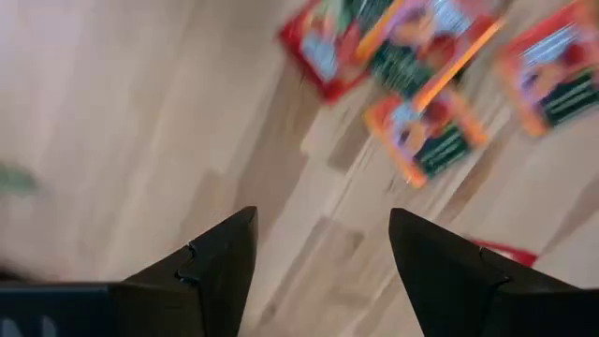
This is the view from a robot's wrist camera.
the dark green label near (573,96) L-R distance from jaws ... 195 millimeters right
the strawberry tea sachet near (547,64) alignment move from the gripper's centerline ... 170 millimeters right / 54 millimeters up
the dark green label near (573,96) height off gripper centerline, wrist view ... 31 millimeters up
TCP to the strawberry tea sachet near (547,64) along tool axis ... 138 millimeters
